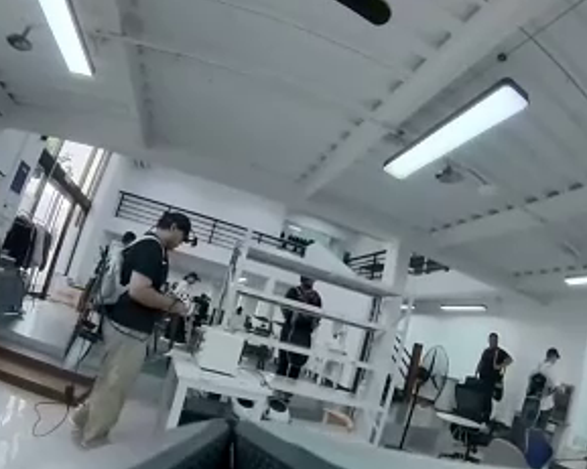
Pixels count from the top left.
Input: Camera-to-point <330, 78> range? Use a full sentence.
Output: In this image, the depth of point <330, 78> is roughly 217 cm.
Input: Which is at less depth: point <486, 214> or point <238, 400>? Use a full sentence.
Output: Of point <486, 214> and point <238, 400>, the shallower in depth is point <238, 400>.
Input: Tell me the distance between the camera and point <287, 141>. Tell me briefly.
Output: The camera is separated from point <287, 141> by 302 cm.
Input: depth from camera for point <455, 106>
Tell me briefly.
Output: The scene depth at point <455, 106> is 215 cm.
Input: What is the depth value of point <143, 137>? Tell me briefly.
Output: The camera is separated from point <143, 137> by 296 cm.
Input: Estimate the distance that separates point <143, 137> and point <486, 214>. Use a full sentence.
Output: The actual distance between point <143, 137> and point <486, 214> is close to 391 cm.
Input: Could you estimate how far point <163, 74> is from the camera? Use a full sentence.
Output: Seen from the camera, point <163, 74> lies at a depth of 229 cm.
